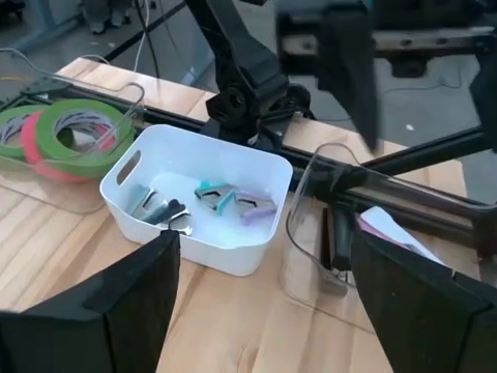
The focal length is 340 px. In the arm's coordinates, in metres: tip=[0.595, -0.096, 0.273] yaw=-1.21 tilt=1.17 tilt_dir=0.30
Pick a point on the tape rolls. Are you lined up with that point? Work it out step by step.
Tape rolls: at (59, 132)
Where the gripper would land, going straight down: below the picture
Offset right in the picture ~ -0.223 m
Offset up in the picture ~ 0.309 m
Picture right, in the arm's axes = (cos(yaw), sin(yaw)) = (cos(-1.21), sin(-1.21)) = (0.353, -0.936)
Picture up, in the arm's axes = (-sin(yaw), cos(yaw)) = (0.936, 0.353)
Move = offset right * picture right + offset up * picture up = -0.223 * (0.353, -0.936) + 0.309 * (0.936, 0.353) = (0.211, 0.318) m
Target = tip + move = (0.595, -0.096) + (0.211, 0.318) = (0.806, 0.222) m
Distance to move = sqrt(0.211**2 + 0.318**2) = 0.382 m
Lined up (within 0.02 m)? 0.382 >= 0.02, so no
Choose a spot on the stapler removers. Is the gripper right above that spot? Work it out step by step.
Stapler removers: at (235, 200)
Where the gripper would land, going straight down: below the picture
Offset right in the picture ~ 0.017 m
Offset up in the picture ~ 0.251 m
Picture right, in the arm's axes = (cos(yaw), sin(yaw)) = (cos(-1.21), sin(-1.21)) = (0.353, -0.936)
Picture up, in the arm's axes = (-sin(yaw), cos(yaw)) = (0.936, 0.353)
Move = offset right * picture right + offset up * picture up = 0.017 * (0.353, -0.936) + 0.251 * (0.936, 0.353) = (0.241, 0.073) m
Target = tip + move = (0.595, -0.096) + (0.241, 0.073) = (0.836, -0.023) m
Distance to move = sqrt(0.241**2 + 0.073**2) = 0.252 m
Lined up (within 0.02 m)? 0.252 >= 0.02, so no
